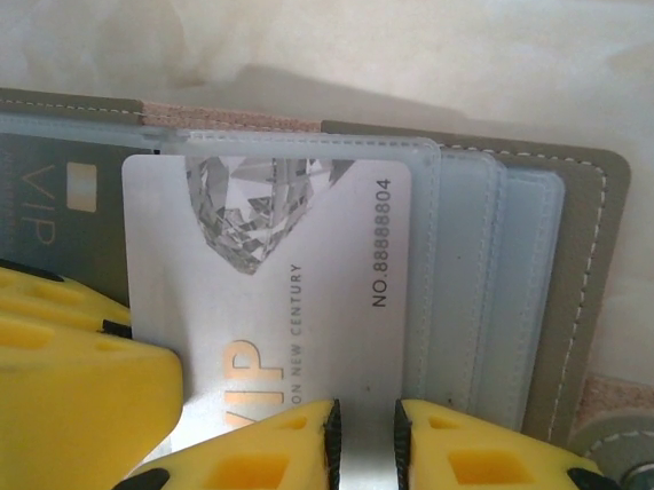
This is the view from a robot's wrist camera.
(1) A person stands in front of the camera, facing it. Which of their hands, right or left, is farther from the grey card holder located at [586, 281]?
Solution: right
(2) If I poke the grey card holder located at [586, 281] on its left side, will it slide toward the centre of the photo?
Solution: no
